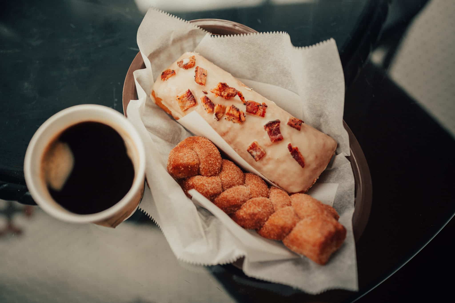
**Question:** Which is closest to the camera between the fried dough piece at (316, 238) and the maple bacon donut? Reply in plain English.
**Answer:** The fried dough piece at (316, 238) and the maple bacon donut differ in depth, and the closer of them is the fried dough piece.

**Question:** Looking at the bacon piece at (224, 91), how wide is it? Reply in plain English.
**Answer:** To grasp the bacon piece at (224, 91), the gripper must open about 1.2 cm.

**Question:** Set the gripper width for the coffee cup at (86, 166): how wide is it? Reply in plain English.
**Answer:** From the image, the width of the coffee cup at (86, 166) is estimated at 8.9 cm.

